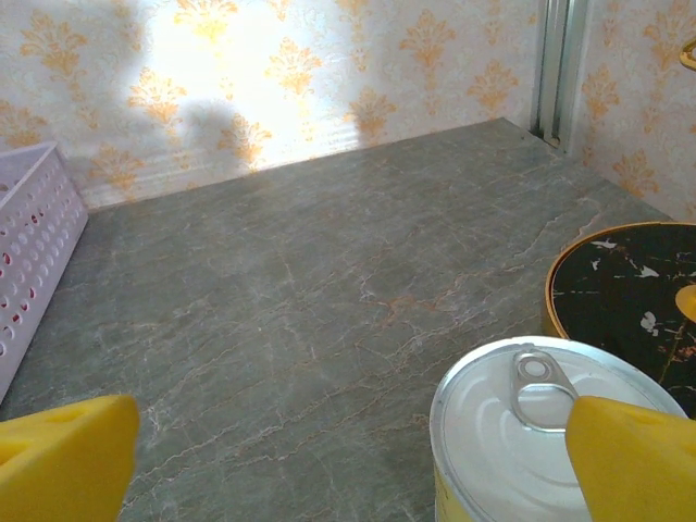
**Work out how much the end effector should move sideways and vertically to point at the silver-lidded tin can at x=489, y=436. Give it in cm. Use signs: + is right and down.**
(4.1, 3.2)

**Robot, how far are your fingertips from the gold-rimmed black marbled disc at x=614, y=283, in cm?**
19.5

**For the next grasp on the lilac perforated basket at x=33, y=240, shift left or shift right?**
left

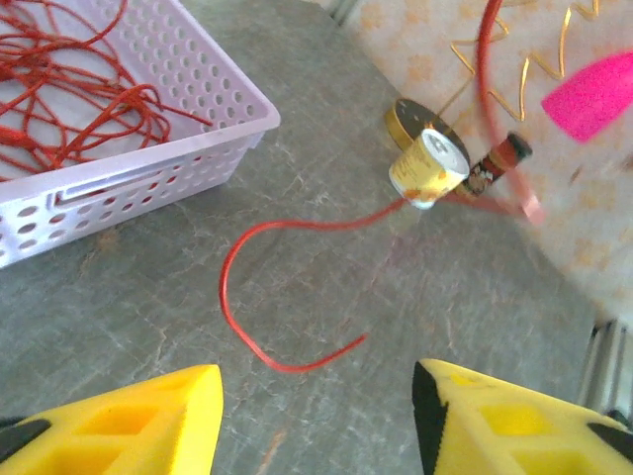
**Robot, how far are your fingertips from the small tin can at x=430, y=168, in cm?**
39.3

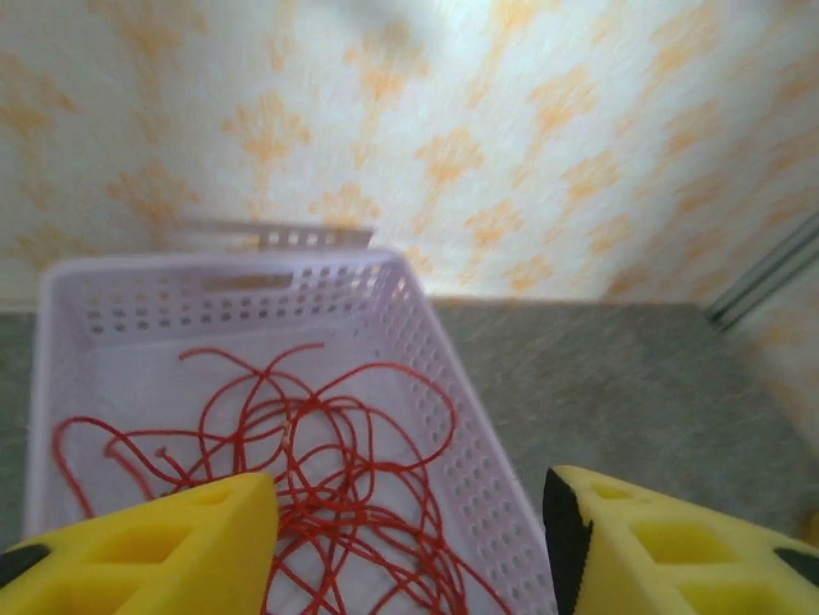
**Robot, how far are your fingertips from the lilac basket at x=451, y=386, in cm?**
27.6

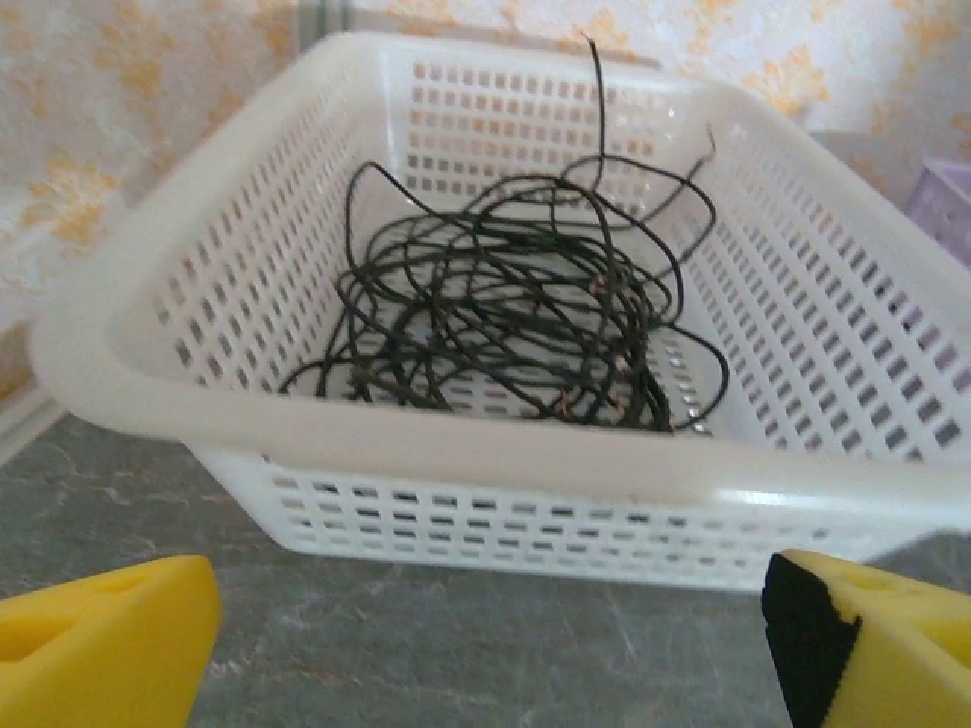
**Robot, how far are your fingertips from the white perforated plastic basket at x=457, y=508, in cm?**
6.2

